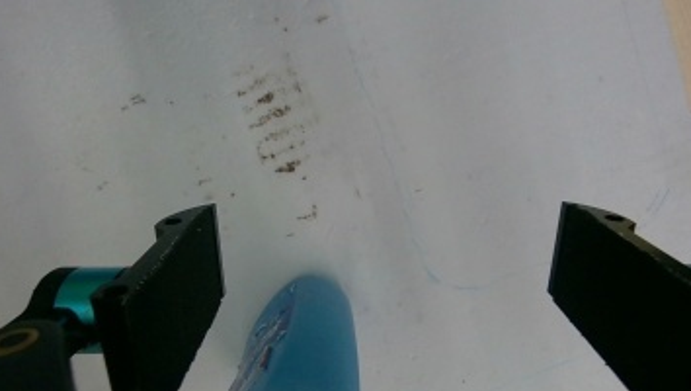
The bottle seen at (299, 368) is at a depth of 15.2 centimetres.
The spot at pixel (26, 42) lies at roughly 26.0 centimetres from the camera.
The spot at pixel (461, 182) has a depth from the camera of 28.0 centimetres.
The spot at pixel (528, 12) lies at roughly 27.5 centimetres from the camera.
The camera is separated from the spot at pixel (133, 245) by 27.2 centimetres.
